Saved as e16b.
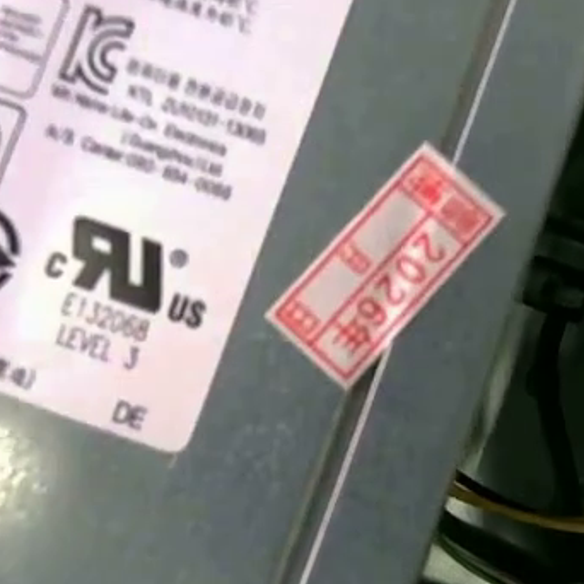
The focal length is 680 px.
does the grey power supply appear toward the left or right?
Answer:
left
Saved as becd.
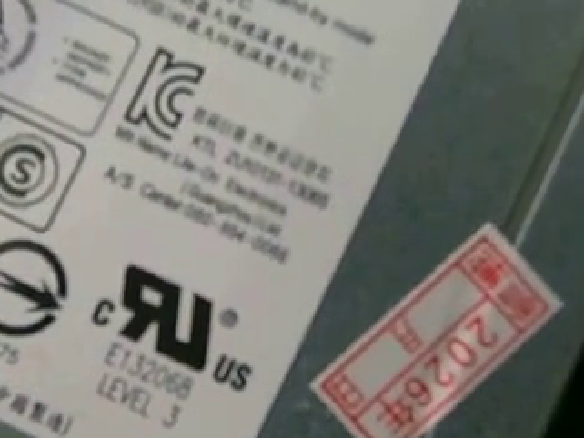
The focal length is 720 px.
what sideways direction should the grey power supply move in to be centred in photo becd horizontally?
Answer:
left
